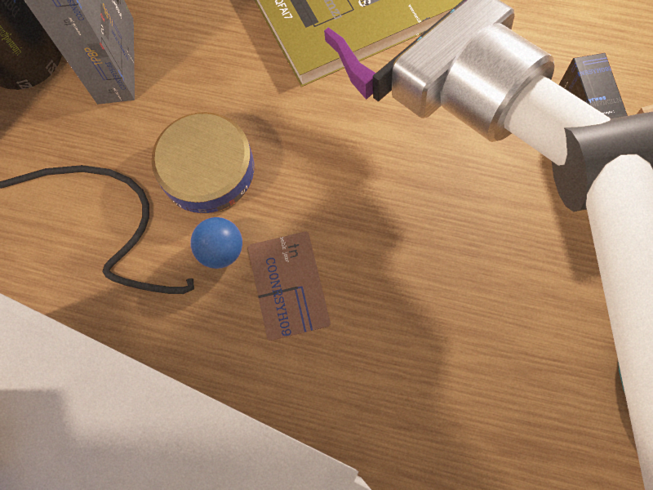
Say the depth of the can seen at 203,162. No need to be exact. Don't use digits. Five hundred sixty-five millimetres.
So how far away from us is the spot at 508,34 in this picture? No need to be exact. Don't use digits. Four hundred thirty-six millimetres.
camera to the spot at 55,483 distance pls
No need to be exact. Don't use digits. Two hundred twenty-seven millimetres.
Is the spot at 610,135 farther from the camera than the spot at 601,56? Write 1 for yes and 0 for no. 0
Does the camera see the spot at 29,474 at a greater distance than the card seen at 288,286? Write 1 for yes and 0 for no. 0
how far the can seen at 203,162 from the spot at 29,474
No need to be exact. Don't use digits. Three hundred sixty-eight millimetres.
Of the spot at 353,8 and the ball seen at 216,242, which lies nearer to the camera? The ball seen at 216,242.
Can you tell how far the spot at 278,193 is from the camera? No need to be exact. Don't use digits. Five hundred ninety-two millimetres.
